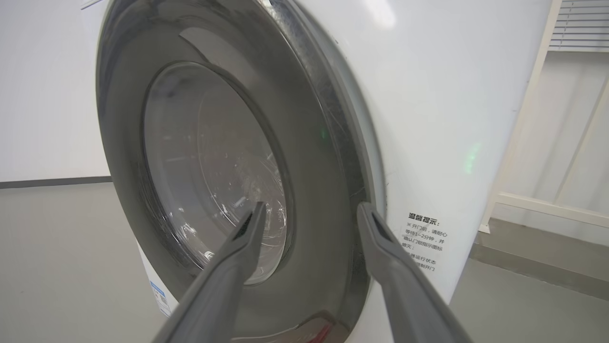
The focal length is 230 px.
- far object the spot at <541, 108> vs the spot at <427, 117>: spot at <541, 108>
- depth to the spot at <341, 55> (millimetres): 177
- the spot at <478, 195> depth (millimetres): 158
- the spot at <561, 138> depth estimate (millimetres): 728
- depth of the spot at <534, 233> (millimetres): 912
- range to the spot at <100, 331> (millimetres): 635
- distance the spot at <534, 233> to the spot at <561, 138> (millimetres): 401
